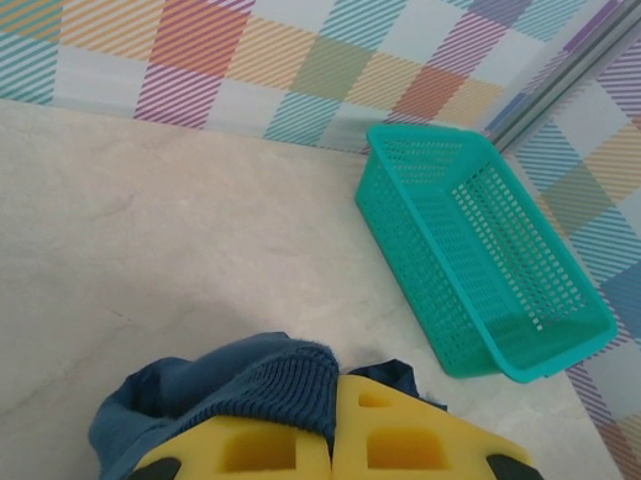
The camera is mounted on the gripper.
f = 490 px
Give a pixel on the t-shirt, and its distance along the optical axis in centimeters.
(x=263, y=386), 8 cm
How far does pixel (x=229, y=451) lie from the point of view of this shot? Round it.
That's 7 cm.
Pixel (x=582, y=243) is it farther from camera than pixel (x=41, y=338)? (Y/N)
Y
